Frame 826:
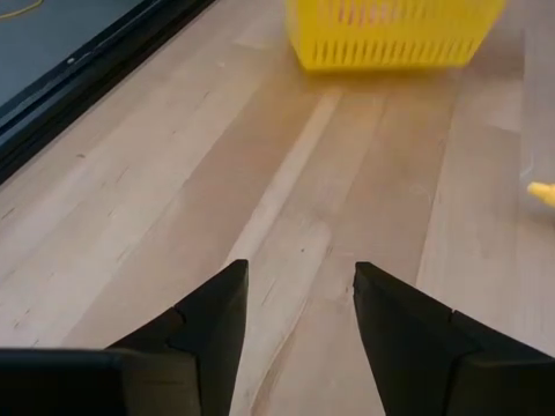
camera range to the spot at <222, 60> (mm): 306
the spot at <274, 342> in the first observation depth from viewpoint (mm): 169
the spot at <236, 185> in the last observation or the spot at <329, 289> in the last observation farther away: spot at <236, 185> in the last observation
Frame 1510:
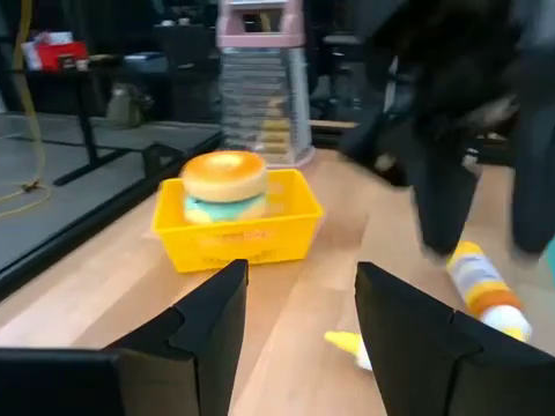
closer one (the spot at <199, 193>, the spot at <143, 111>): spot at <199, 193>
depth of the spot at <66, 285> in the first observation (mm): 180
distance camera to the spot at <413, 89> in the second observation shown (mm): 205
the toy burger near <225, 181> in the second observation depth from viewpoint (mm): 333
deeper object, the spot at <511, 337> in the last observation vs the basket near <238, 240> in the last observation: basket near <238, 240> in the last observation
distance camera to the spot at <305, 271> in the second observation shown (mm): 358
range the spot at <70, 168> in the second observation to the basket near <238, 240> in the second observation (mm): 2891
